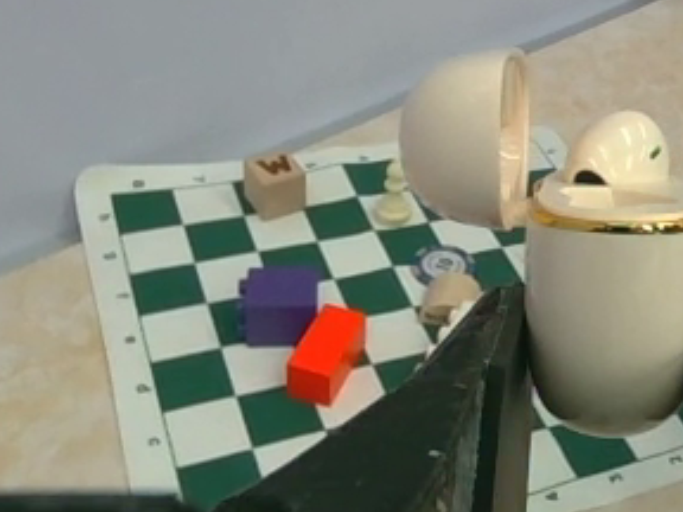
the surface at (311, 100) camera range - 78.5cm
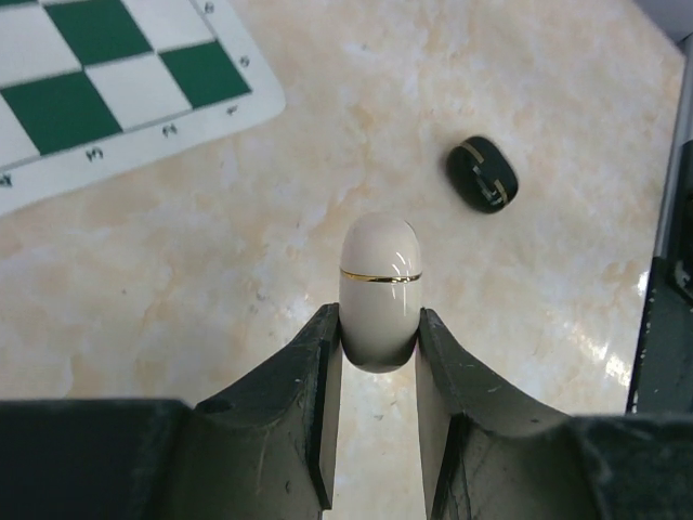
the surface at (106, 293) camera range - 21.1cm
